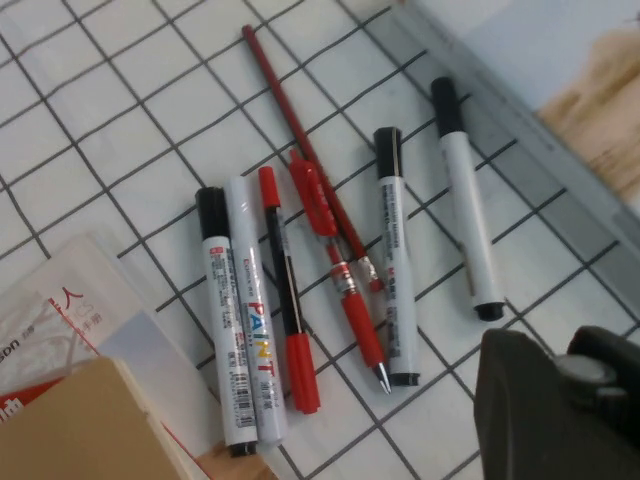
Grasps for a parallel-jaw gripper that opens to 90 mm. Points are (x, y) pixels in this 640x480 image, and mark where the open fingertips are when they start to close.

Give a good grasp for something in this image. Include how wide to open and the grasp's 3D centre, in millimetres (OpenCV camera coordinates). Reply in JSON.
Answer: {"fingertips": [[429, 200], [495, 190]], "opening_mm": 38, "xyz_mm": [84, -30, 345]}

